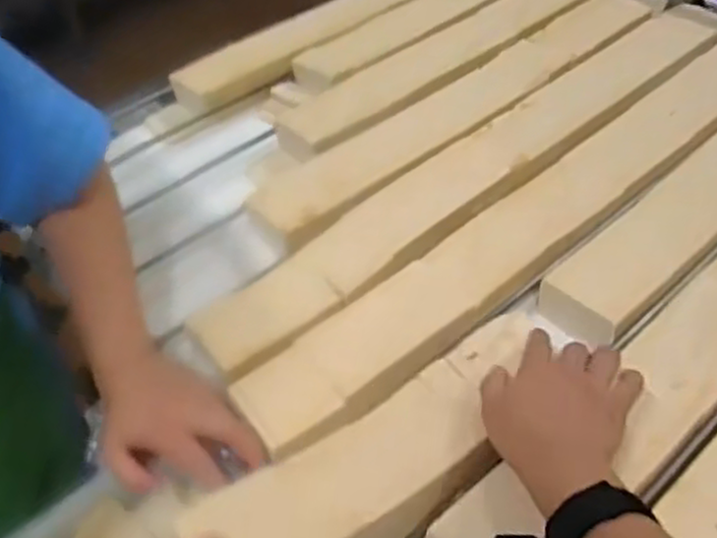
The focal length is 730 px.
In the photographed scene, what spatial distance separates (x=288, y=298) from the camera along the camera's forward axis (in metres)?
0.67

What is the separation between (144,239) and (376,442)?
380mm

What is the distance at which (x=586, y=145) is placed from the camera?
2.604 feet

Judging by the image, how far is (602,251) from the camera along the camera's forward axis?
709 mm

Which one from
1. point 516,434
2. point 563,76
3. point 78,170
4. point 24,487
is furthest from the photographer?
point 563,76

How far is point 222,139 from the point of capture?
3.158ft

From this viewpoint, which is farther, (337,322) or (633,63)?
(633,63)

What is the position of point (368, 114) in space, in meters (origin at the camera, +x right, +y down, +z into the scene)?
(0.011, -0.186, 0.861)

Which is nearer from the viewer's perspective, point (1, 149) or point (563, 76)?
point (1, 149)

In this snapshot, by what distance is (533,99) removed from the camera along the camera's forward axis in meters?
0.85

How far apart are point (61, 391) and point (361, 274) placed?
0.36 meters

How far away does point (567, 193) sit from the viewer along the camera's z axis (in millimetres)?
752

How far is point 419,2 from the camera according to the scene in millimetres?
1022

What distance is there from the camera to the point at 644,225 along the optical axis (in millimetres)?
721

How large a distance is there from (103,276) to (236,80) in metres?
0.42

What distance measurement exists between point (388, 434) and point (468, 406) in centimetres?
7.0

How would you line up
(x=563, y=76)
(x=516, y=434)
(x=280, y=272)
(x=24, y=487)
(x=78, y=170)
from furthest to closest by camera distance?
(x=563, y=76) → (x=24, y=487) → (x=280, y=272) → (x=78, y=170) → (x=516, y=434)

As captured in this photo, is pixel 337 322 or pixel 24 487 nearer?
pixel 337 322

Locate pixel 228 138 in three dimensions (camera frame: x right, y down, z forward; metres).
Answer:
(-0.176, -0.178, 0.963)

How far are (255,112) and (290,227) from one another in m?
0.29

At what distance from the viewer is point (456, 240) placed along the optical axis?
2.363 ft

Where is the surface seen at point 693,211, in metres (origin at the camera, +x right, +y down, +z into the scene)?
(0.323, -0.058, 0.726)

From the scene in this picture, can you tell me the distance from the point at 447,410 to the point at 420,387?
0.101 feet
